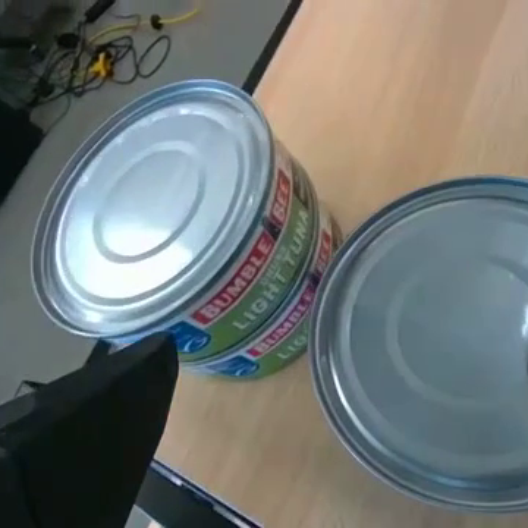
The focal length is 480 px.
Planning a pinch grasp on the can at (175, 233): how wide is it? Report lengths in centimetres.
7.4 centimeters

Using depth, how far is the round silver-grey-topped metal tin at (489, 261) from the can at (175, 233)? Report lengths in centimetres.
7.8 centimeters

